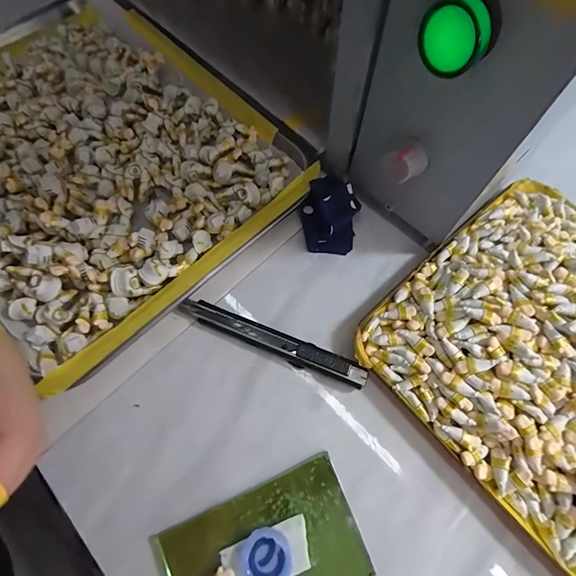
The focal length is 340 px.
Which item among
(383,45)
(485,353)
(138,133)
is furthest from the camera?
(138,133)

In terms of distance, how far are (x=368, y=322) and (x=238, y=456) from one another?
0.385 ft

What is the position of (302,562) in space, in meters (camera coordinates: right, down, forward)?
(0.008, 0.146, 0.181)

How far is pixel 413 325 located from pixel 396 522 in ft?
0.374

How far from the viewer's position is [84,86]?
302 mm

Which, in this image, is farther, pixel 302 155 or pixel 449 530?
pixel 302 155

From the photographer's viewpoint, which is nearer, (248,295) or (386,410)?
(386,410)

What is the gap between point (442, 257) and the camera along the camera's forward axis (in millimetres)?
237

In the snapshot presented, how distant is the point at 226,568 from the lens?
0.590 feet

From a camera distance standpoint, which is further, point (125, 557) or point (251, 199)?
point (251, 199)

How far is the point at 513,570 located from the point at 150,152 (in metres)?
0.364

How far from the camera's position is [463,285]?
0.221 metres

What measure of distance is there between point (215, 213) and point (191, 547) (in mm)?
211

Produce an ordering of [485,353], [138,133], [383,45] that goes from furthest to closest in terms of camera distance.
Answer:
[138,133], [485,353], [383,45]

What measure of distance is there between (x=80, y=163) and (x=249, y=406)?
232 millimetres

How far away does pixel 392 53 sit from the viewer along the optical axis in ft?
0.589

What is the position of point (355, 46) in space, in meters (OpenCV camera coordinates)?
(0.036, -0.130, 0.183)

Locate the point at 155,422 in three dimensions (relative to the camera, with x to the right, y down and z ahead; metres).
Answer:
(-0.084, 0.085, 0.215)

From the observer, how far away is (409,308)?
0.226 meters

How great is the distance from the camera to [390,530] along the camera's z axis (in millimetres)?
193

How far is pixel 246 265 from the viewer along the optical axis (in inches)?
9.81

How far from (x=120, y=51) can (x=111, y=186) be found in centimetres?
16.0

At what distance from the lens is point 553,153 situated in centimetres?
29.0
